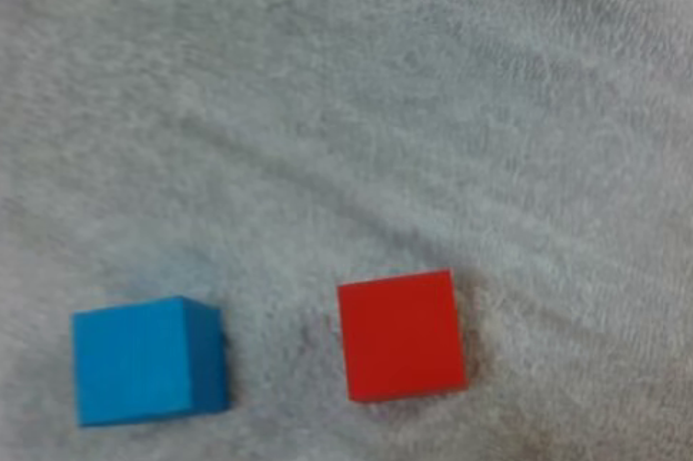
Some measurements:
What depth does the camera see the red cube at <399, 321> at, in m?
0.286 m.
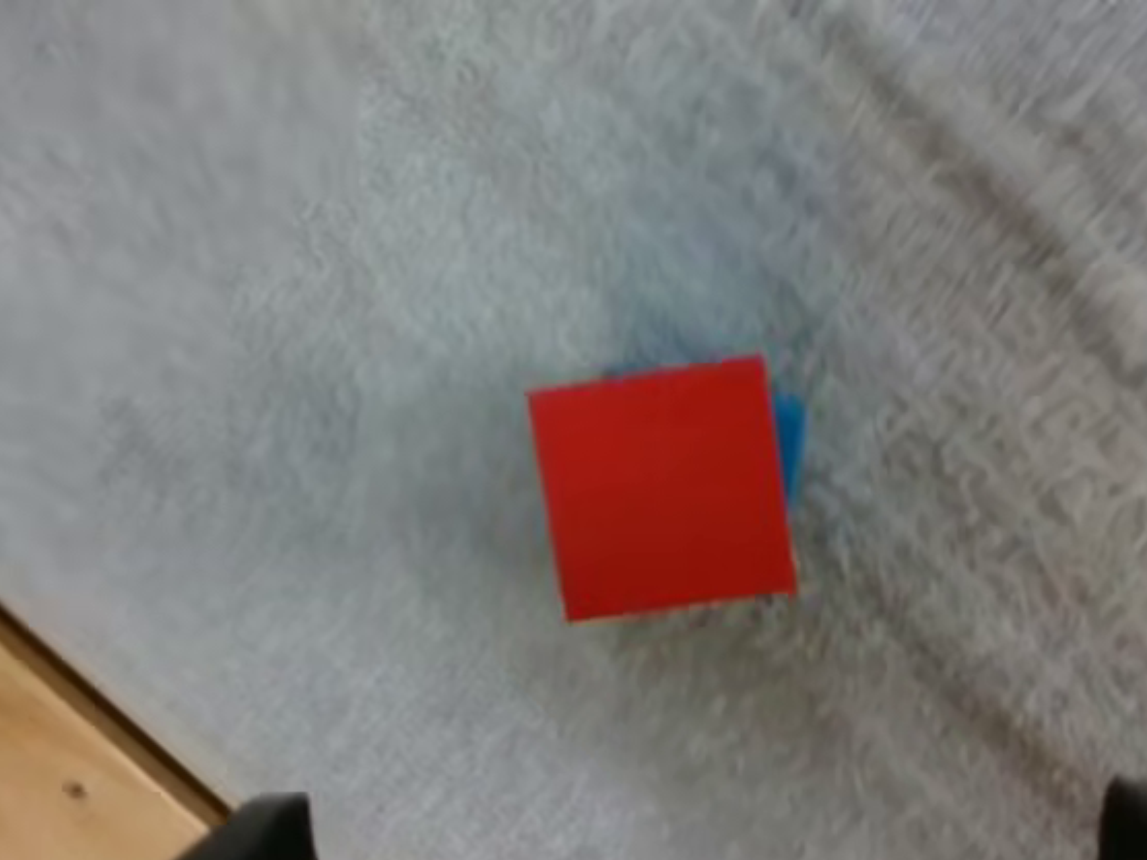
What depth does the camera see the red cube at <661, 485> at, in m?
0.216 m.
